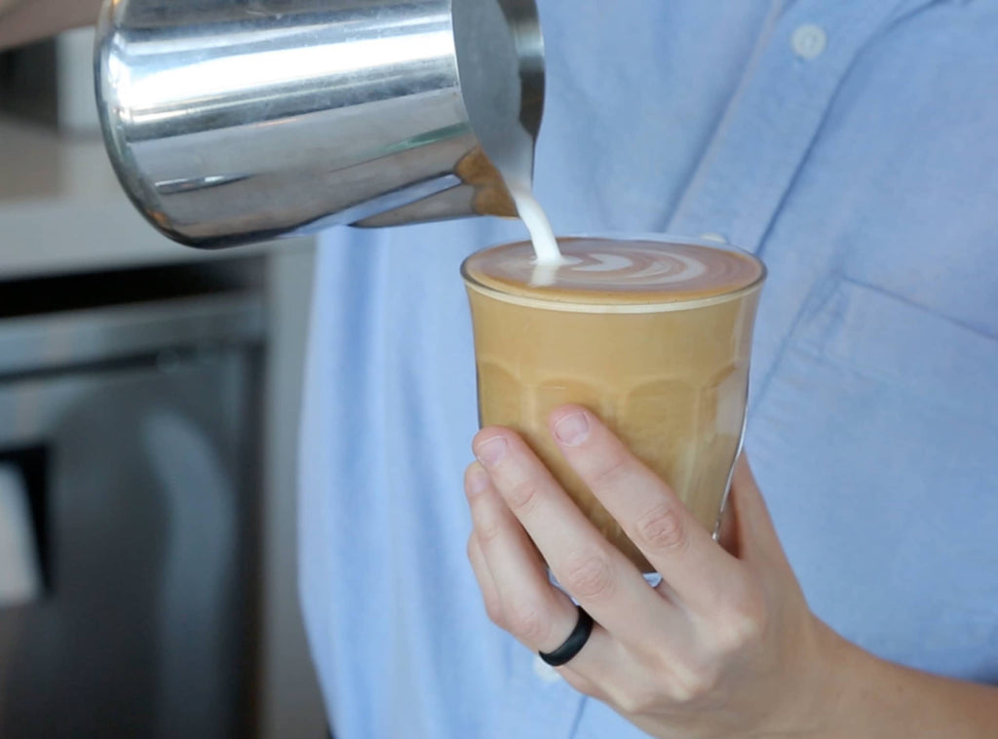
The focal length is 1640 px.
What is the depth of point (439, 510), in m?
0.64
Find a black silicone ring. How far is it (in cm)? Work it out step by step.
Position in the image: (571, 642)
Endpoints: (551, 665), (592, 617)
Size in the image = √((592 - 551)² + (665 - 617)²) = 63 px
True size ≈ 1.8 cm
Depth = focal length · true size / size in the image = 1640 · 1.8 / 63 = 46.9 cm
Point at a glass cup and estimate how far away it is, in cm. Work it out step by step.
Position in the image: (623, 356)
Endpoints: (461, 269), (743, 424)
Size in the image = √((743 - 461)² + (424 - 269)²) = 322 px
True size ≈ 9.2 cm
Depth = focal length · true size / size in the image = 1640 · 9.2 / 322 = 46.9 cm
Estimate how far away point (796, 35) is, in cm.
53.4
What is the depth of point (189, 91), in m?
0.45
